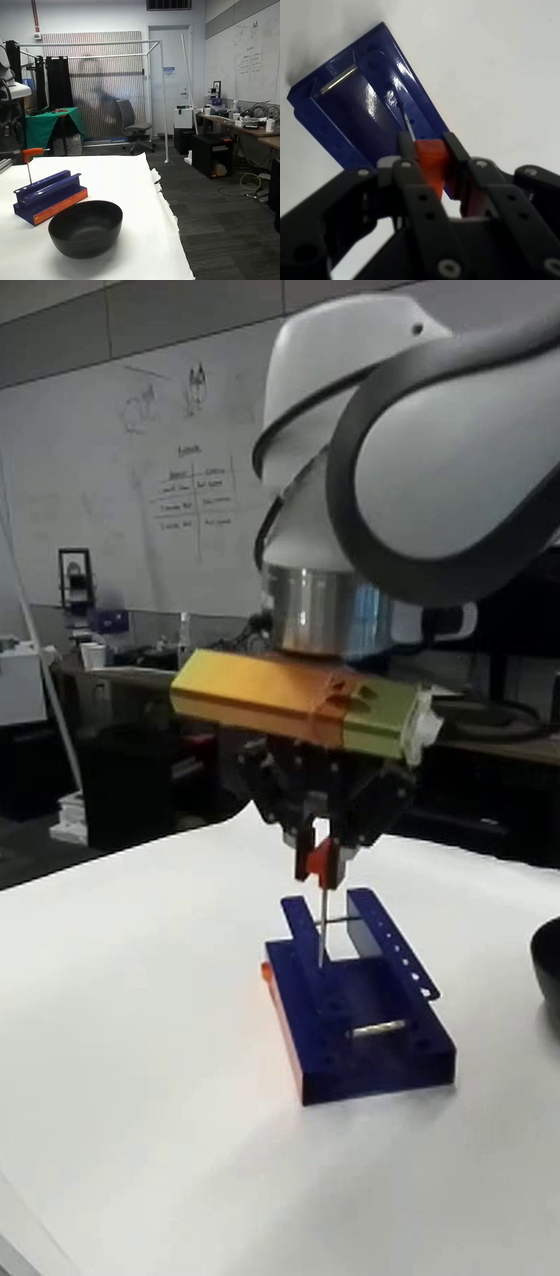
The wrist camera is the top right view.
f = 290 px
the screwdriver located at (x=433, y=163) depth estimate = 0.152 m
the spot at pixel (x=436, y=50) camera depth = 0.333 m
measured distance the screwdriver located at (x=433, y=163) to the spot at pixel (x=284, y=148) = 0.259 m
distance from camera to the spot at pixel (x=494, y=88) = 0.371 m
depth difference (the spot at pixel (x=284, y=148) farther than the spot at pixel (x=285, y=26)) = 0.056 m
